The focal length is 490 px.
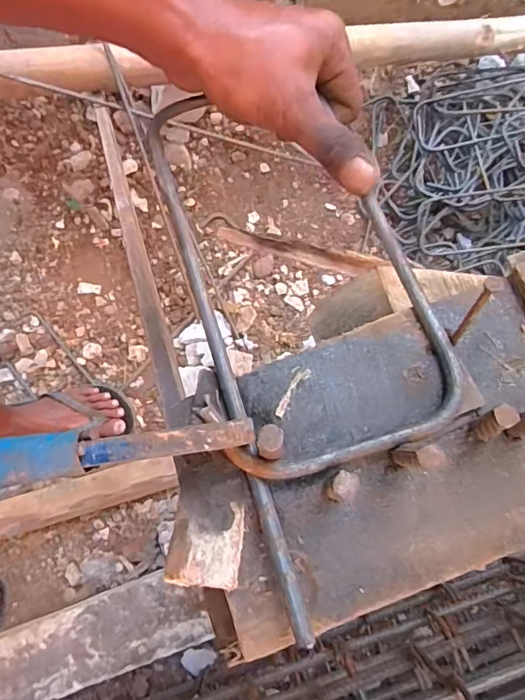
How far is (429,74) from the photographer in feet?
3.690

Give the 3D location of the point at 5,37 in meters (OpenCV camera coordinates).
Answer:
(-0.492, -0.599, 0.936)

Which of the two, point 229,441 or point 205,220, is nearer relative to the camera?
point 229,441

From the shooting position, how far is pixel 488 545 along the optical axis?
0.693 ft

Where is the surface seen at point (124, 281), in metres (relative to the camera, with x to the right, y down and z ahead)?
(-0.294, -0.145, 1.037)

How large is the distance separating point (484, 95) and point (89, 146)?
0.846 metres

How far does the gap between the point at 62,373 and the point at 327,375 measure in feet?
2.947

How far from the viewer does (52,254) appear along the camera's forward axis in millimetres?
1024

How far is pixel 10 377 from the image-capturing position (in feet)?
3.306

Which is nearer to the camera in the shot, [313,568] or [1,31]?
[313,568]

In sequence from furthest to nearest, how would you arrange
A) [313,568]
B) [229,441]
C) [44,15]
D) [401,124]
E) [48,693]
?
[401,124], [48,693], [44,15], [313,568], [229,441]

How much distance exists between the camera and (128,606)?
855mm

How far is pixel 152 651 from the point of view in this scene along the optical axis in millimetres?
833

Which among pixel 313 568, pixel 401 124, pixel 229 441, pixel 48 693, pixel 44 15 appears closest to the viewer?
pixel 229 441

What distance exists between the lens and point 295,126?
276mm

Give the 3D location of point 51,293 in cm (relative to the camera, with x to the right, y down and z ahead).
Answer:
(-44.2, -11.8, 102.2)

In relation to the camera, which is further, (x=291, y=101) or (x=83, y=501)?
(x=83, y=501)

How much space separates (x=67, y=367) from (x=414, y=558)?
3.055 ft

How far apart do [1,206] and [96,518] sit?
651 mm

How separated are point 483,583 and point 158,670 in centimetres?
58.8

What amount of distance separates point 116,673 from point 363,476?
822 millimetres

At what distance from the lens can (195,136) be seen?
3.423ft

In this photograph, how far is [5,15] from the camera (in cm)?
24.7
